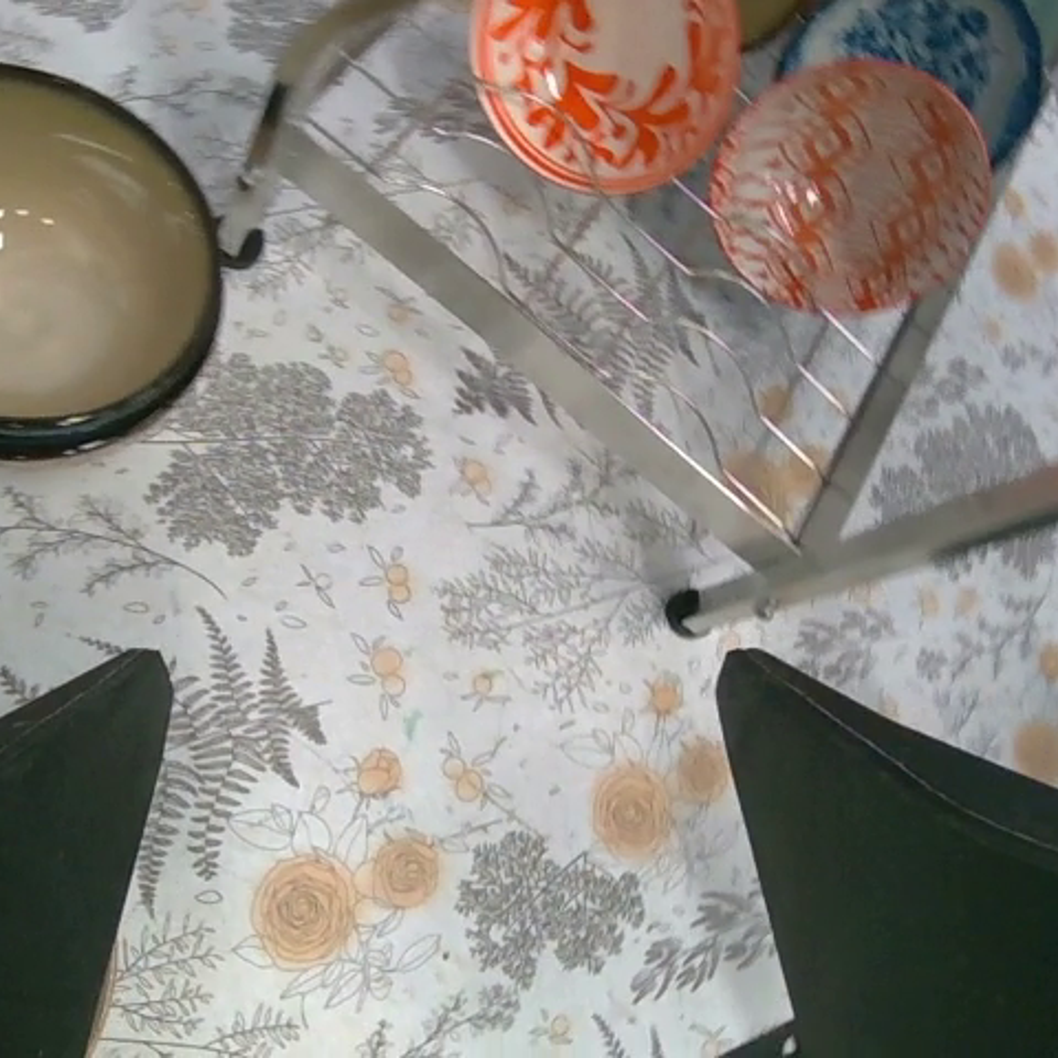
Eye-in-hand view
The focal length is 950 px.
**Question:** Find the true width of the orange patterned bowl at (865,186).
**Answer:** About 0.117 m

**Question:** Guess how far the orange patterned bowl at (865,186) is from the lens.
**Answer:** About 0.451 m

